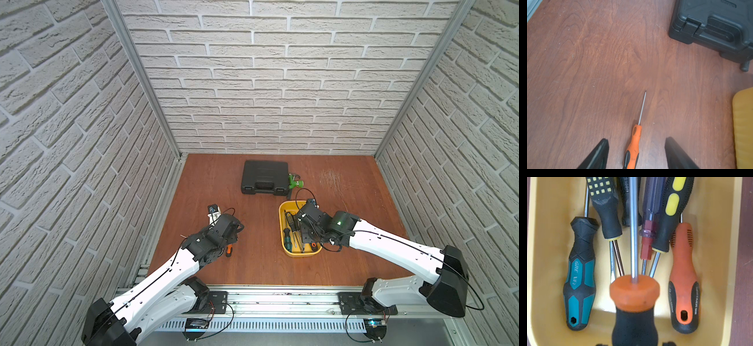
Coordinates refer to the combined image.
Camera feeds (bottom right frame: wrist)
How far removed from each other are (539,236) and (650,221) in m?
0.10

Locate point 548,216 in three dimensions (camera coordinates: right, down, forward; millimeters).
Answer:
(-83, -39, 180)

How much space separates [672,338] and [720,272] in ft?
0.29

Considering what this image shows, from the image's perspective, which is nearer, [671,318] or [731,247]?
[731,247]

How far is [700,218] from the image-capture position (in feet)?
0.70

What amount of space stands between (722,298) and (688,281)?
37 mm

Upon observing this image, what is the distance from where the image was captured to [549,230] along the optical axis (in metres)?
0.18

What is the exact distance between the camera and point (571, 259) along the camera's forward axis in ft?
0.66

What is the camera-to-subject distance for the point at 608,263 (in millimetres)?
224

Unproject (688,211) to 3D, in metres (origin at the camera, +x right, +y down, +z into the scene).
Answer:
(0.051, -0.050, 0.213)

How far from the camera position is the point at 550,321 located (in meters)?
0.19

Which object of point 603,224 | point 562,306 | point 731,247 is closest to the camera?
point 731,247

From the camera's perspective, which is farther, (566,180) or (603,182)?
(566,180)

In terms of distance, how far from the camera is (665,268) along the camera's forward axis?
0.22 metres

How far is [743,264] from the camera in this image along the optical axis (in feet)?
0.73

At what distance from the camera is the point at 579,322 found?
0.20 m

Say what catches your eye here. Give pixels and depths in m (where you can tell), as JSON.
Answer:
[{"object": "big orange-and-black screwdriver", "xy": [633, 314]}, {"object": "storage box", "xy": [736, 205], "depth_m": 0.150}]
